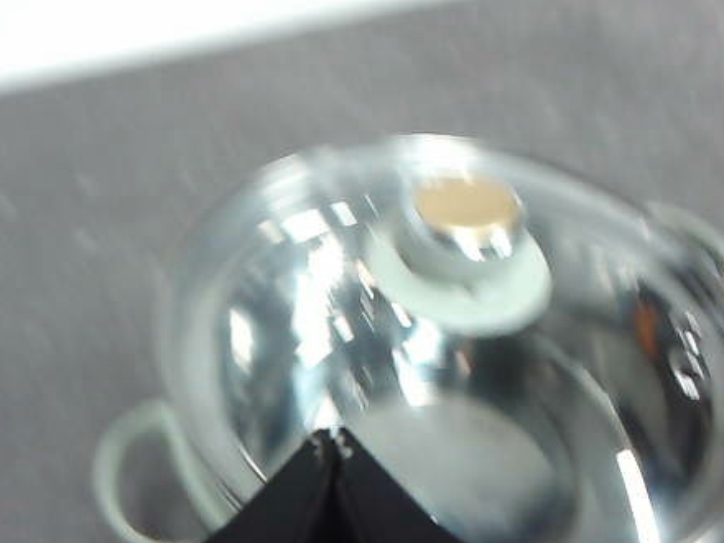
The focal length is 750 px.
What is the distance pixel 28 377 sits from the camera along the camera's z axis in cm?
47.3

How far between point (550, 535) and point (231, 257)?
0.645 feet

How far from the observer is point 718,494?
0.267 meters

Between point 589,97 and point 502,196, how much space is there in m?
0.510

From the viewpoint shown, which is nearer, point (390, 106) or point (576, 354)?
point (576, 354)

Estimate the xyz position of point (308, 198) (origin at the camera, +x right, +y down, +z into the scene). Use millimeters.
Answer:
(-27, -37, 375)

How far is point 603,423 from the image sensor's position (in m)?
0.362

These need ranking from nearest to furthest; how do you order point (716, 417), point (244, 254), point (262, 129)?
1. point (716, 417)
2. point (244, 254)
3. point (262, 129)

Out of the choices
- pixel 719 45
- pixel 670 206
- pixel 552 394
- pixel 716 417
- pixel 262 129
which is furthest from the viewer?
pixel 719 45

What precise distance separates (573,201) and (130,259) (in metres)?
0.341

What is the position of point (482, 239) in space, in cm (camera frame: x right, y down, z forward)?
(4.4, -1.2, 27.3)

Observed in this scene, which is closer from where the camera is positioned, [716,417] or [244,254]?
[716,417]

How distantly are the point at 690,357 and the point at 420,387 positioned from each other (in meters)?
0.127

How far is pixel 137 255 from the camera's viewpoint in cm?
57.3

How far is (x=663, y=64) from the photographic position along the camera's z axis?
2.631ft

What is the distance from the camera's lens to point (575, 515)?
13.73 inches

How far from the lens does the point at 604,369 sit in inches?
14.40

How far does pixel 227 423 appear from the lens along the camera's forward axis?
0.925 ft

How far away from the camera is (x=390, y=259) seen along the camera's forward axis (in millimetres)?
290

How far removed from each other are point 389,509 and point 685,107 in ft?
2.403

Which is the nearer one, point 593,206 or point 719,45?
point 593,206

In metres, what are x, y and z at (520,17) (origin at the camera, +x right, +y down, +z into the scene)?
(0.182, -0.293, 0.886)

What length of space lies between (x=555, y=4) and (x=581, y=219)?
2.023ft
